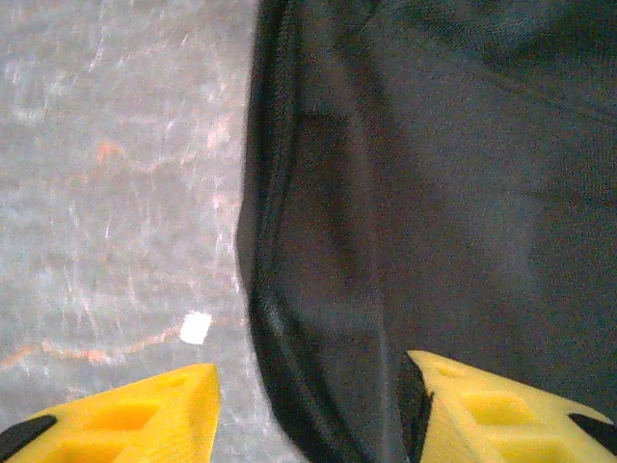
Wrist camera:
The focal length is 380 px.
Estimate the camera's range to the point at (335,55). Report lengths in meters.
0.235 meters.

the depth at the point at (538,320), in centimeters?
25.0 centimeters.

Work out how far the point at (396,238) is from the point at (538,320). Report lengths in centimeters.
11.0 centimeters.

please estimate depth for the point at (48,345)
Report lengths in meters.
0.278 meters.

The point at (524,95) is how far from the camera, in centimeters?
23.5 centimeters.

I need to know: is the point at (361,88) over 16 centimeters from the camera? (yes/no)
Yes.

